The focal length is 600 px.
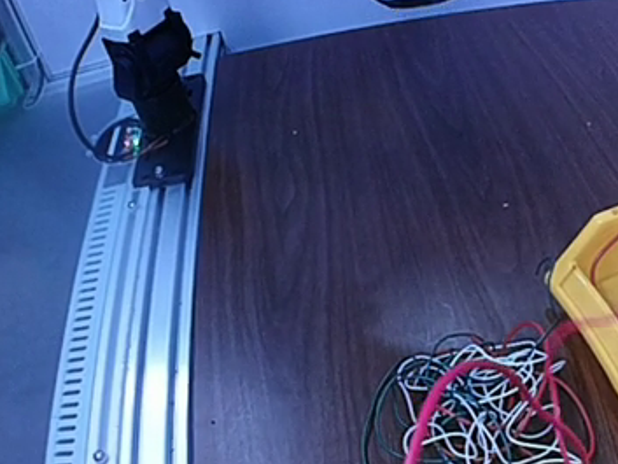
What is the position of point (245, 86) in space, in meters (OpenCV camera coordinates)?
(-0.080, -0.180, 0.725)

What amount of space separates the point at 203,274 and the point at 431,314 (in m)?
0.21

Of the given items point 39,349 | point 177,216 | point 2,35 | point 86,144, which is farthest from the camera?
point 2,35

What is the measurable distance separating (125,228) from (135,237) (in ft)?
0.07

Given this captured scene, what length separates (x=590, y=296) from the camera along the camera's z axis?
1.277 feet

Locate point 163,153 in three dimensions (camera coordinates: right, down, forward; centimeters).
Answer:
(-16.2, -8.6, 64.6)

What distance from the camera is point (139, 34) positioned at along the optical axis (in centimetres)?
55.5

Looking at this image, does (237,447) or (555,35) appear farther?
(555,35)

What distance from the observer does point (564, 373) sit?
40.2 cm

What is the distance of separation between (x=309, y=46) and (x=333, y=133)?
0.646ft

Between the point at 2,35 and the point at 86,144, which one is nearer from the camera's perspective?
the point at 86,144

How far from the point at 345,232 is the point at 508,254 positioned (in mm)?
146

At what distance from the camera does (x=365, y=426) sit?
1.348 ft

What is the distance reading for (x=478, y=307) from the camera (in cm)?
45.6

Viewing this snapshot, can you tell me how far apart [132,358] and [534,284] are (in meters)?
0.34

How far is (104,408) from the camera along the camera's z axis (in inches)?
18.05

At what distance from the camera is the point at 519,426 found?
363 mm

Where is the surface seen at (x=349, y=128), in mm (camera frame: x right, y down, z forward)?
(43, -111, 631)

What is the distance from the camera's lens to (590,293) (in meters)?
0.39

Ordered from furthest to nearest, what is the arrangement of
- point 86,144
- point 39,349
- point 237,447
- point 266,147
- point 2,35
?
1. point 2,35
2. point 86,144
3. point 266,147
4. point 39,349
5. point 237,447

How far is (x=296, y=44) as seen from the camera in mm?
770

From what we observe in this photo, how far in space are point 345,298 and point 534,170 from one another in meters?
0.22

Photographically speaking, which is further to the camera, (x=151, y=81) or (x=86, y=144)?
(x=86, y=144)
